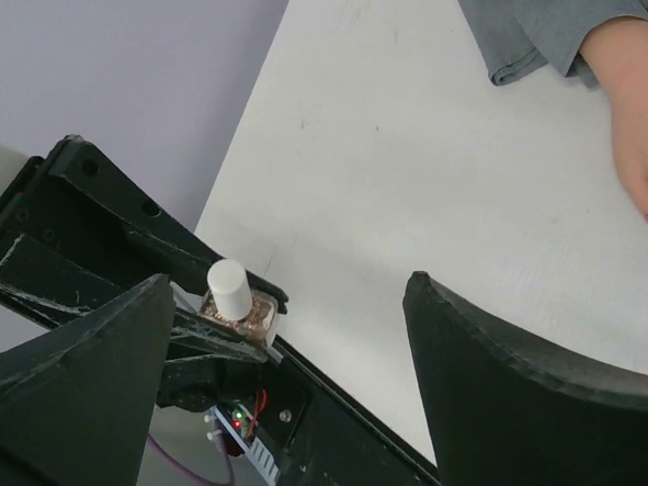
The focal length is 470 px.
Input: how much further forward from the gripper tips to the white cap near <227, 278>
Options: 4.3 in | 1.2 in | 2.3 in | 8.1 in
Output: 1.2 in
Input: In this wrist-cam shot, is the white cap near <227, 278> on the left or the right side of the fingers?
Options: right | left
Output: left
